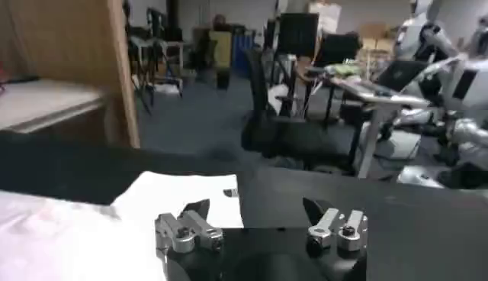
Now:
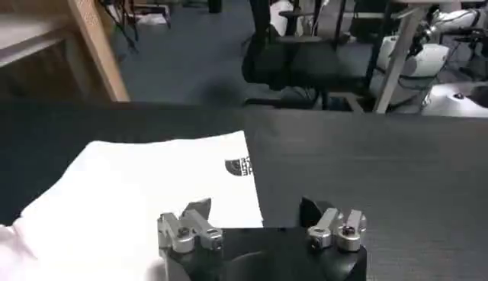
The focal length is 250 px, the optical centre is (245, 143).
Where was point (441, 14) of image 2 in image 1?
[403, 111]
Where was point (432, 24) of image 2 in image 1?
[397, 117]
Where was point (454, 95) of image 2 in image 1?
[421, 176]
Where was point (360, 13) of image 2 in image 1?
[348, 101]
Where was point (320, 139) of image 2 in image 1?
[282, 183]
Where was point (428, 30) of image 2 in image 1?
[394, 122]
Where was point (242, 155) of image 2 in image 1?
[233, 187]
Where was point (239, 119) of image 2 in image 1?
[236, 169]
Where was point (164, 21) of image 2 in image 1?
[177, 92]
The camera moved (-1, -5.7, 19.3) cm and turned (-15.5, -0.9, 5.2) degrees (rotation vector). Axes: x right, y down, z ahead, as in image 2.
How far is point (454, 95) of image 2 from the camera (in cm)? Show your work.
Same point in image 1: (421, 176)
Lens distortion: small
Corrected for the turn = (421, 176) rotated by (15.5, 0.9, -5.2) degrees = (428, 91)
Parallax in x = 428 - 454 = -26 px
Pixels from centre = 428 - 245 = 183 px
Depth = (focal length * move right - pixels from centre * move ahead) / parallax = (250 * (-1) - 183 * 19.3) / (-26) = (-250 - 3531.9) / (-26) = -3781.9 / (-26) = 145.5 cm
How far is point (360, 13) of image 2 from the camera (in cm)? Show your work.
Same point in image 1: (348, 101)
Lens distortion: small
Corrected for the turn = (348, 101) rotated by (15.5, 0.9, -5.2) degrees = (355, 15)
Parallax in x = 355 - 360 = -5 px, too small to triangulate
Depth by eye ≈ 324.8 cm
